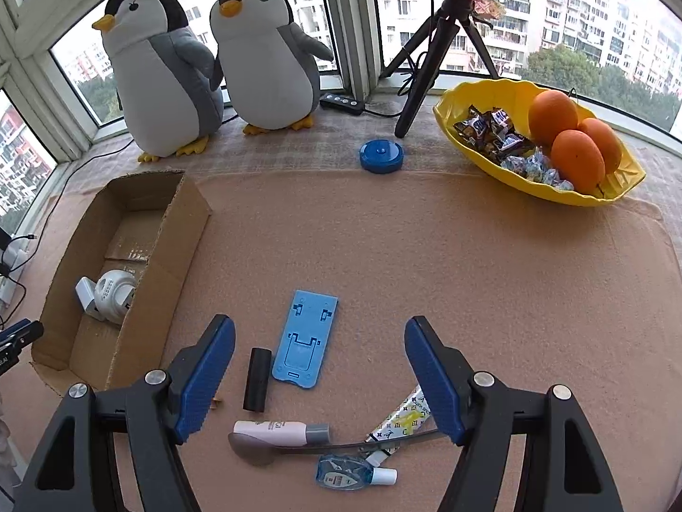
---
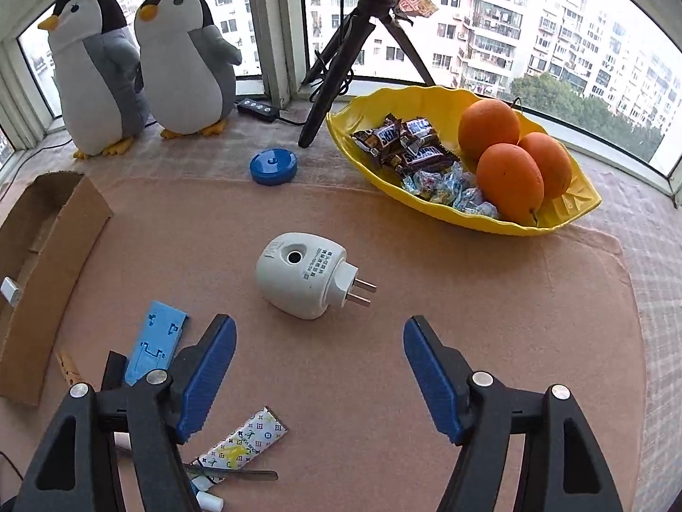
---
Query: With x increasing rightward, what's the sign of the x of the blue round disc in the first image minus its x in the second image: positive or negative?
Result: positive
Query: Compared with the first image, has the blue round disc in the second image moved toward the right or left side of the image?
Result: left
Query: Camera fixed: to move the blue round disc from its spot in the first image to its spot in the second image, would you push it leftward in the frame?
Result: yes
